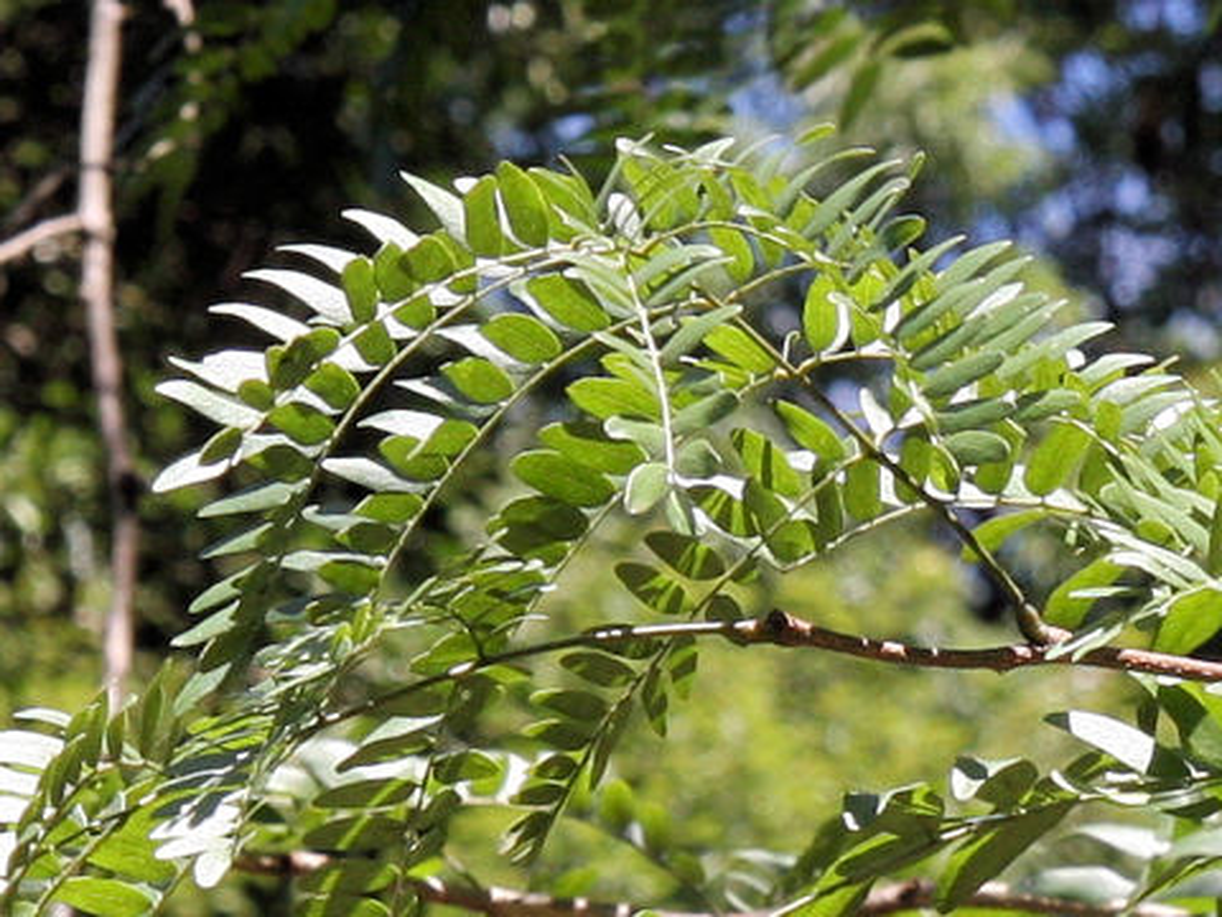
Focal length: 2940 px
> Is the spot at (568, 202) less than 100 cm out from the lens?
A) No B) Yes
B)
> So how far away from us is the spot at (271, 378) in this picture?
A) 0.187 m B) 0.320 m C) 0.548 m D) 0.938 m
C)
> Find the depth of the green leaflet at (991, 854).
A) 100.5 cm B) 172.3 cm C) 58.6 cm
C)
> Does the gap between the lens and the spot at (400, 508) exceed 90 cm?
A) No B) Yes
A)
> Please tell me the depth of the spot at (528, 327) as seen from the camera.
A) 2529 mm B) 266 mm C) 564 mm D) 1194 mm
C)
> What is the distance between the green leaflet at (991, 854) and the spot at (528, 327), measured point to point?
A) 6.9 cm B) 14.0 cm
B)
